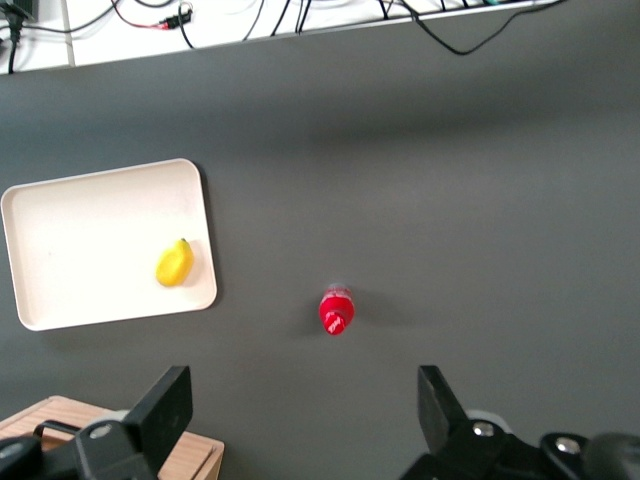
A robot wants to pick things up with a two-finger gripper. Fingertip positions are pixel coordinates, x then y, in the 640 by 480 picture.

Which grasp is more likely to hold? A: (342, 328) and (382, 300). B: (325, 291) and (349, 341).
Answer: B

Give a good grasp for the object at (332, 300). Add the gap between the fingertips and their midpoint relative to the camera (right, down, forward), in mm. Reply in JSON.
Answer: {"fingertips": [[315, 310], [355, 315]], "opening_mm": 60, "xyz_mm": [16, 107, 567]}

